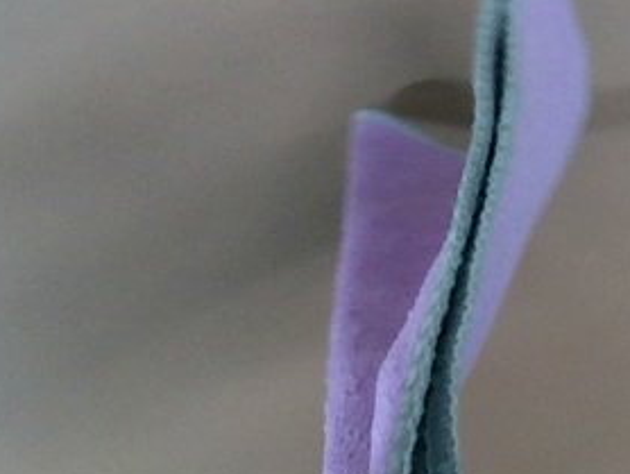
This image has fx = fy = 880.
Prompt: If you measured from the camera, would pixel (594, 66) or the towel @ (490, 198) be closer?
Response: The towel @ (490, 198).

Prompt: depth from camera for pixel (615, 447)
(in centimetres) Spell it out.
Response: Forty-five centimetres.

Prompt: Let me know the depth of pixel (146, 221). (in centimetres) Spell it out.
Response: Forty-six centimetres.

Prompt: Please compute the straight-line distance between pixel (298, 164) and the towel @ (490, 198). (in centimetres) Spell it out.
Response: Twenty-seven centimetres.

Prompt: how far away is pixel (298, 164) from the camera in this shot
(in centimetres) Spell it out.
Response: Forty-three centimetres.

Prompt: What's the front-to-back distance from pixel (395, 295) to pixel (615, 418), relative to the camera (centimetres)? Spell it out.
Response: Eighteen centimetres.

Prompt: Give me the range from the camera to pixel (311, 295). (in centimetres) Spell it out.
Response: Forty-six centimetres.

